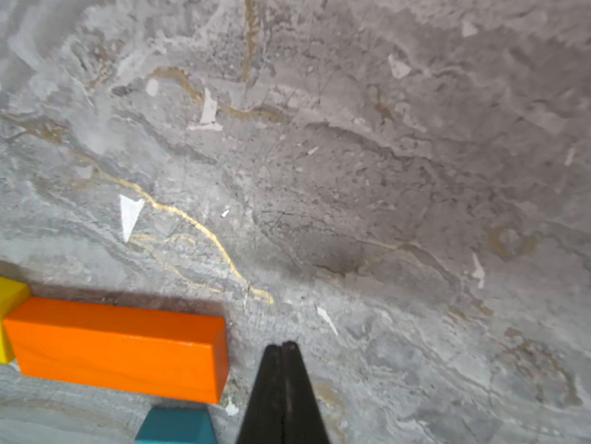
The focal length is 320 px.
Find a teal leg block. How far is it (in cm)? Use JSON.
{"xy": [174, 440], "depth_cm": 13.6}
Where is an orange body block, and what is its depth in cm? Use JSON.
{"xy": [149, 352], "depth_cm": 12.1}
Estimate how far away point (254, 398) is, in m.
0.072
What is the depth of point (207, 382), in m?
0.121
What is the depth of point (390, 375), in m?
0.124
